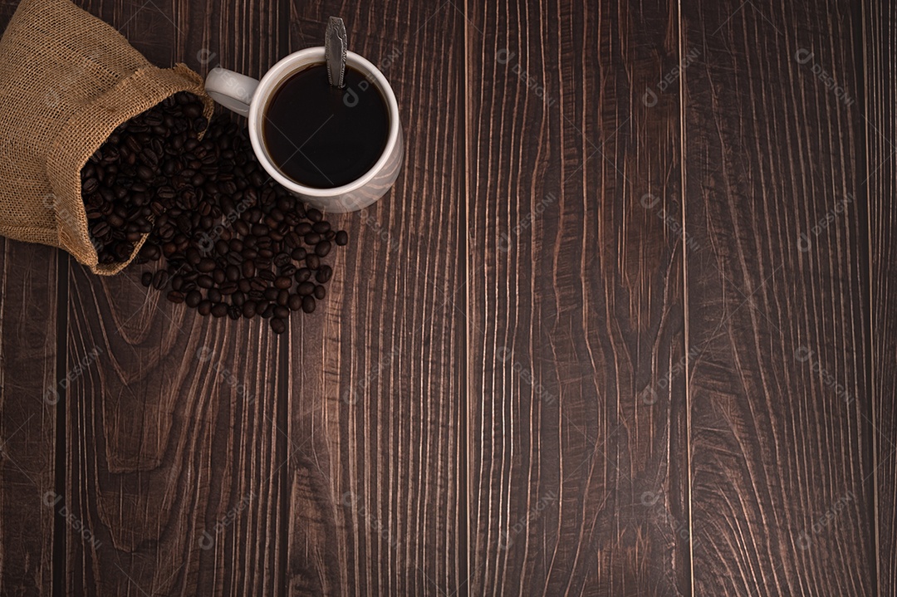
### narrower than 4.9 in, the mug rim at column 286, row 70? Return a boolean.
True

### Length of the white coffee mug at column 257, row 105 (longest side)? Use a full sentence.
End to end, the white coffee mug at column 257, row 105 spans about 4.7 in.

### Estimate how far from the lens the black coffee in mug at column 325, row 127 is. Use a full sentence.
From the look of it, the black coffee in mug at column 325, row 127 is 21.3 in from the camera.

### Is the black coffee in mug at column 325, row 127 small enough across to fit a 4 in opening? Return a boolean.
True

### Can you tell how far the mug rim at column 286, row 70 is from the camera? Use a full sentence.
The mug rim at column 286, row 70 is at a depth of 21.1 in.

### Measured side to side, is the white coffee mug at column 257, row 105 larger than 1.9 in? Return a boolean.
True

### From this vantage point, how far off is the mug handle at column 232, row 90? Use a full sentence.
The mug handle at column 232, row 90 has a depth from the camera of 20.6 in.

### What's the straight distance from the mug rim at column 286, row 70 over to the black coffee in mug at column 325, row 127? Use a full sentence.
The actual distance between the mug rim at column 286, row 70 and the black coffee in mug at column 325, row 127 is close to 1.5 in.

